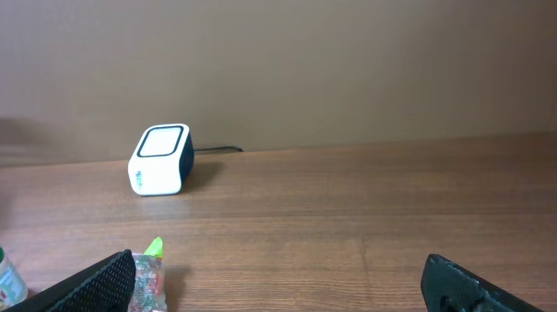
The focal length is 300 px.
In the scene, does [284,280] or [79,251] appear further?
[79,251]

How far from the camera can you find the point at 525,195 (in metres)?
0.416

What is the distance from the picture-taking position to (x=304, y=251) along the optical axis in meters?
0.358

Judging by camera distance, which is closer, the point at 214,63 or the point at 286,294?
the point at 286,294

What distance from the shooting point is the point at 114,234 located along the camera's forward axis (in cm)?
42.4

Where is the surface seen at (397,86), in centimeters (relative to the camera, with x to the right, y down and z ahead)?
(22.3, -13.0, 56.3)

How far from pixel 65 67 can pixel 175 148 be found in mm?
303

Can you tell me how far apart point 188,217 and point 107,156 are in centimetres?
35.4

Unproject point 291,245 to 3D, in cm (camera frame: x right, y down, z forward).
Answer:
(1.7, 11.1, 37.0)

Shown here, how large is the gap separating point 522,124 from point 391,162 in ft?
0.939

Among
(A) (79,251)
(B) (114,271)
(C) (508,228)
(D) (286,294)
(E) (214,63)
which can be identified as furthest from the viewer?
(E) (214,63)

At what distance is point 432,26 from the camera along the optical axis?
511mm

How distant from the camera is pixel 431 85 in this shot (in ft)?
1.828

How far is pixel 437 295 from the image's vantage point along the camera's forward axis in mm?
86

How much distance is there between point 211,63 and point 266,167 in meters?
0.222

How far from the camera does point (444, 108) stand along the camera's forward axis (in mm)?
575

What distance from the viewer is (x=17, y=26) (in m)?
0.558

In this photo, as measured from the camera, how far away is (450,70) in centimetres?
54.3

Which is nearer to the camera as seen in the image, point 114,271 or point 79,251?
point 114,271

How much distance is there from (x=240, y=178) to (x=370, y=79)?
0.303m

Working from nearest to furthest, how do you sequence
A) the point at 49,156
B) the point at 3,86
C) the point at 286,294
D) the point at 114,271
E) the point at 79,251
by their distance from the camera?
the point at 114,271 < the point at 286,294 < the point at 79,251 < the point at 3,86 < the point at 49,156

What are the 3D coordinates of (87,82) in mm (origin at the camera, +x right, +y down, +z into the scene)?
(-385, -149, 599)

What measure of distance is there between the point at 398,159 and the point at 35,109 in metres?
0.751
